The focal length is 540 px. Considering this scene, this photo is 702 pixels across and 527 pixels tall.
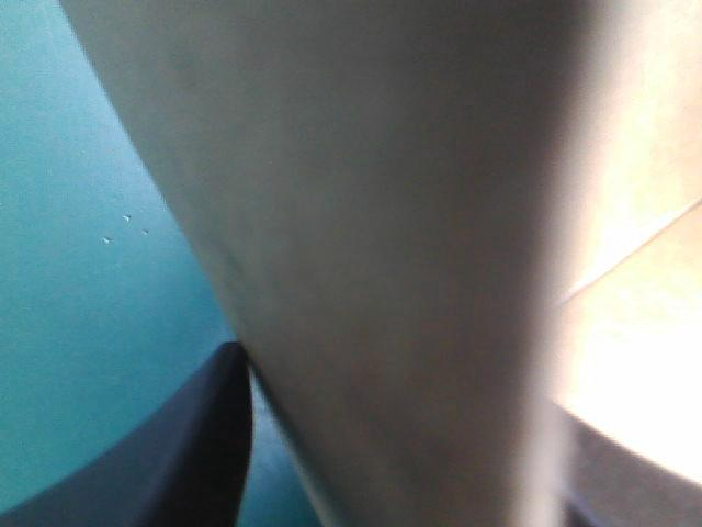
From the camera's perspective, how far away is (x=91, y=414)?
0.24m

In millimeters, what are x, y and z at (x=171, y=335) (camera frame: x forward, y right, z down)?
(251, -81, 46)

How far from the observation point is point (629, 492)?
6.3 centimetres

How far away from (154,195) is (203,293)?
0.05m

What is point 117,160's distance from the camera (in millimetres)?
244

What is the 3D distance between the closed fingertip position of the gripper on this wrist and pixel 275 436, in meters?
0.16

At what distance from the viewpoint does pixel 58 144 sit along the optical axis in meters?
0.24

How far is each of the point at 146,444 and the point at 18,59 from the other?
0.719 ft

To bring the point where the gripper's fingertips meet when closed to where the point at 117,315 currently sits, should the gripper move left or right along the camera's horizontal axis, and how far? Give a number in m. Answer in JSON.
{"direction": "left", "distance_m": 0.104}

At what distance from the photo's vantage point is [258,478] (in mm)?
264

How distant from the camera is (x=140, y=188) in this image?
24.6cm

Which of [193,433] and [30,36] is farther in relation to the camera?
[30,36]

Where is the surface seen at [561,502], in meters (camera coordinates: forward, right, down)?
(0.064, 0.025, 0.031)

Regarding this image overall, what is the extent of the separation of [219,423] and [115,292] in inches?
6.85

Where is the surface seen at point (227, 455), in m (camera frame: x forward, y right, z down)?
(0.096, -0.021, 0.039)

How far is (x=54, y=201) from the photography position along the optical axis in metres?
0.24

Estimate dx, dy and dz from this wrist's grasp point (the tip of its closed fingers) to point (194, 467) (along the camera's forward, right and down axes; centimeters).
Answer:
(-4.1, -2.3, 0.2)

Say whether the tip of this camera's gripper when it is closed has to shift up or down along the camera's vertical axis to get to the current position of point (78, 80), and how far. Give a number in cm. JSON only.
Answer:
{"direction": "up", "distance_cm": 10.0}

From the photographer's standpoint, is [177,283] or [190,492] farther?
[177,283]

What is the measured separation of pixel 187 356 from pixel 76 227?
7.6 centimetres

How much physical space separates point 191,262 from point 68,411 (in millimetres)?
83

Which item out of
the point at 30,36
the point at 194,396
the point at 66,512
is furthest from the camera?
the point at 30,36

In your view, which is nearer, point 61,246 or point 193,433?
point 193,433

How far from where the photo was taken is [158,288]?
24.9 centimetres

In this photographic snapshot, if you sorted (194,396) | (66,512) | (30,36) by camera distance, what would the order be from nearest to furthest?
1. (66,512)
2. (194,396)
3. (30,36)

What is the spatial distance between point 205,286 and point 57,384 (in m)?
0.07

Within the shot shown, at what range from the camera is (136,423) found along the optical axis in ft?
0.82
